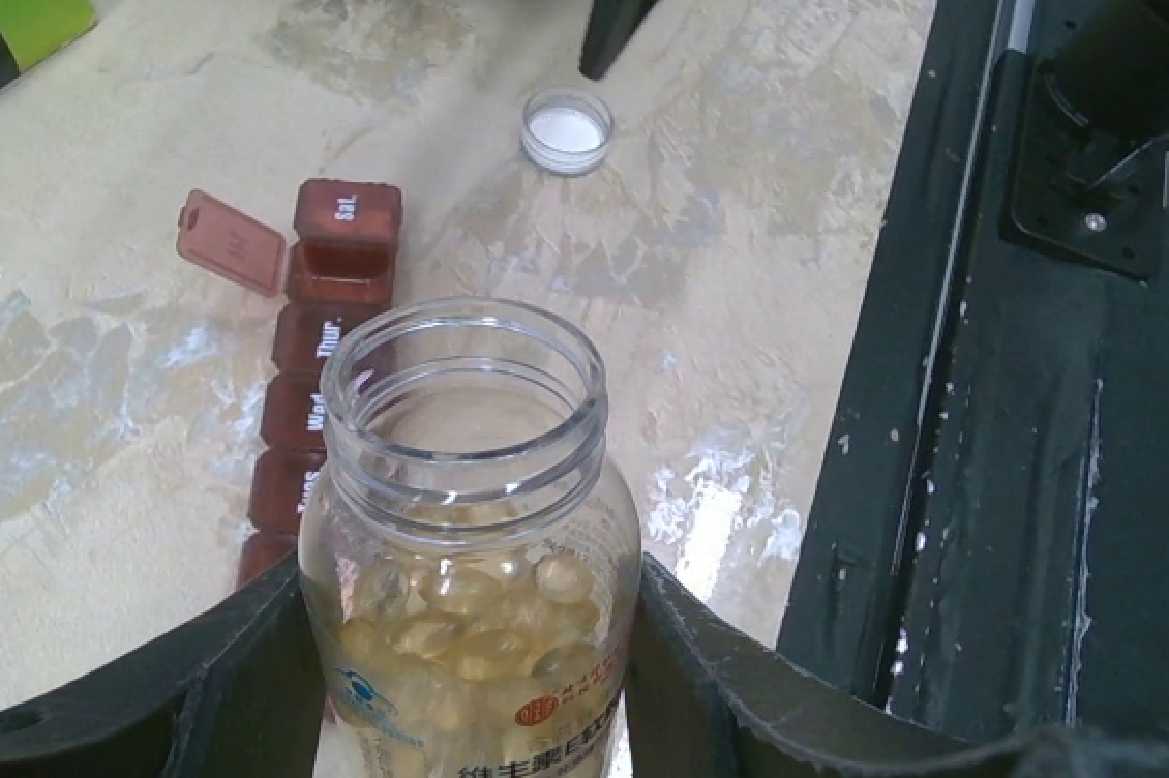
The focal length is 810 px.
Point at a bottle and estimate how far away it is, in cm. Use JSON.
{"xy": [470, 543], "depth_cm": 9.8}
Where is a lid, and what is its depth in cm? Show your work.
Location: (565, 121)
Edge pixels: (522, 131), (611, 131)
Apparent span = 611 - 522 = 89 px
Physical span ≈ 4.1 cm
Distance = focal length × physical span / apparent span = 810 × 4.1 / 89 = 37.3 cm
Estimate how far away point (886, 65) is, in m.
0.408
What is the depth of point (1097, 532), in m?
0.308
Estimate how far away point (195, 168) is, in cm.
33.5
